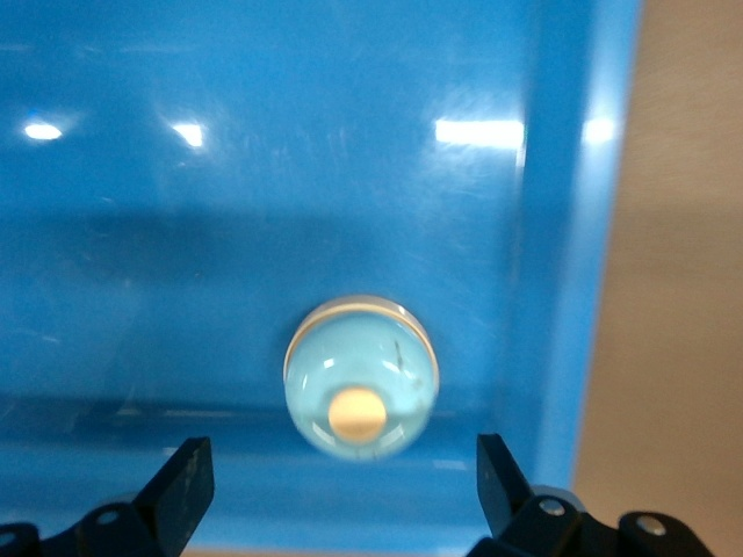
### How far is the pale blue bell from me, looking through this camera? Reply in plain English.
The range from the camera to the pale blue bell is 6.3 inches.

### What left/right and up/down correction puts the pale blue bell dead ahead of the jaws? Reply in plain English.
Centering the claw on the pale blue bell means moving it 0.2 inches to the right and 1.0 inches up.

